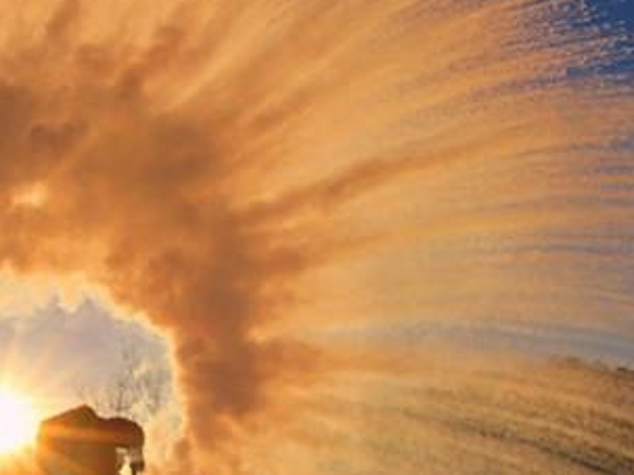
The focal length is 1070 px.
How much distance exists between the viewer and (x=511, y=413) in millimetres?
28116

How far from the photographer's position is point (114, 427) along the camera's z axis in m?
17.7

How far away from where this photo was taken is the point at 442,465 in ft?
169

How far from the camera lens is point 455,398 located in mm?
28521

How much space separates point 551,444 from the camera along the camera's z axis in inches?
2561

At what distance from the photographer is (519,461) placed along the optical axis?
54.8 metres

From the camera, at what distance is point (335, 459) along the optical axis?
36103 millimetres

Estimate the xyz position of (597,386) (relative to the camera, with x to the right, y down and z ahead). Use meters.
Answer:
(6.84, 3.79, 27.97)

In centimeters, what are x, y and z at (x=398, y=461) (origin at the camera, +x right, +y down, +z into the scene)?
(367, 1049, 5027)

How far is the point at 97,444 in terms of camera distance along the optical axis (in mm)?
17480

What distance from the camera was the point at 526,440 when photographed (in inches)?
1782

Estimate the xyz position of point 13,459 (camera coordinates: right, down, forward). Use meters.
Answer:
(-5.13, 3.79, 17.38)
